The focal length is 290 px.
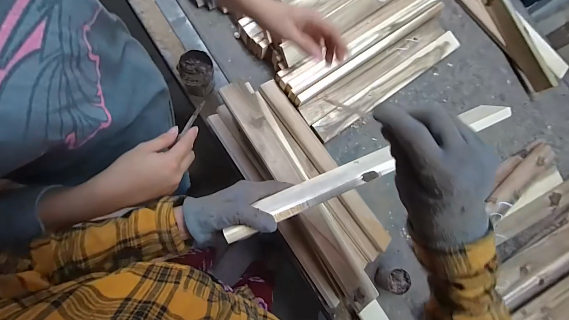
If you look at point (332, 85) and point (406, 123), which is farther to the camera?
point (332, 85)

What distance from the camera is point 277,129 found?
1.884 ft

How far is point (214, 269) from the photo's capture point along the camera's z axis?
126.3 cm

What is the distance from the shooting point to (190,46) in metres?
0.660

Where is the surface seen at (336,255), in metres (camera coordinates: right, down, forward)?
(0.095, 0.174, 0.520)

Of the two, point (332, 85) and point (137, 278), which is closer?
point (137, 278)

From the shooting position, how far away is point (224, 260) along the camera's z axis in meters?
1.286

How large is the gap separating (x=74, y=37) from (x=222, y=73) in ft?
1.287

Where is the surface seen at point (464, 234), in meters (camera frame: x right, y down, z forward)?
(0.152, 0.063, 0.241)

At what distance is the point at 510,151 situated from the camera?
0.754 metres

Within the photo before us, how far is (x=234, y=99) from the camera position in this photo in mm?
523

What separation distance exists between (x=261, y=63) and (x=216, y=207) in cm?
44.4

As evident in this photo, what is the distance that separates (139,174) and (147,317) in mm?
177

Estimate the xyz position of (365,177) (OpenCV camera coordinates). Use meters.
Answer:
(0.108, 0.024, 0.383)

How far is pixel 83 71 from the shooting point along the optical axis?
1.005 feet

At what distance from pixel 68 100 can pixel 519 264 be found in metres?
0.906

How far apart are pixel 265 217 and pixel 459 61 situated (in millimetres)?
720

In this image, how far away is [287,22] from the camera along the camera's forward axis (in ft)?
1.292

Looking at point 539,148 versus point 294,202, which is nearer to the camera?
point 294,202

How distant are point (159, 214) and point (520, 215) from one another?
0.829 m

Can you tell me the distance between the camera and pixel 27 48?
0.239 meters

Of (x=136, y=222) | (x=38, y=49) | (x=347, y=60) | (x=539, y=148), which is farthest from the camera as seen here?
(x=539, y=148)

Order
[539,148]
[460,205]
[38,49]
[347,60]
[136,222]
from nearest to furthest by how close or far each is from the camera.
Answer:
[460,205], [38,49], [136,222], [347,60], [539,148]
